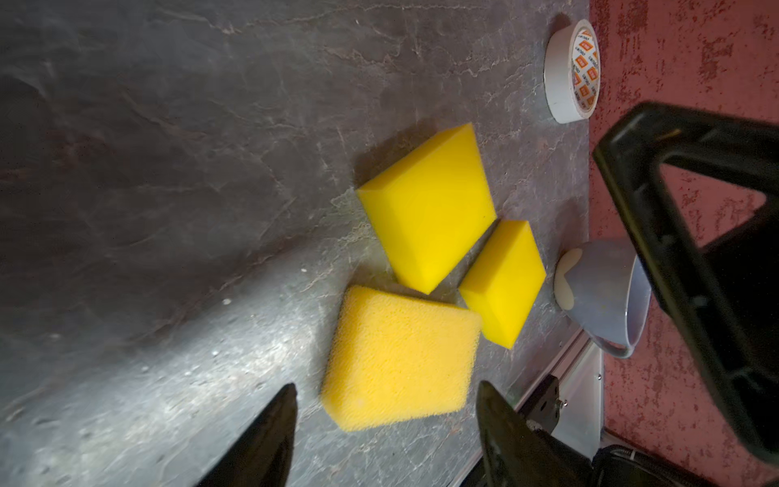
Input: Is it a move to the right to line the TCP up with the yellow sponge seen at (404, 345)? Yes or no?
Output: yes
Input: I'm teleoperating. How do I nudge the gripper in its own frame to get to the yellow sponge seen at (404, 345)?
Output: 1.2 centimetres right, 4.0 centimetres down, 6.1 centimetres forward
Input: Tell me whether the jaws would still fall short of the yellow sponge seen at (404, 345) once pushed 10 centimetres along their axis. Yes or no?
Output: no
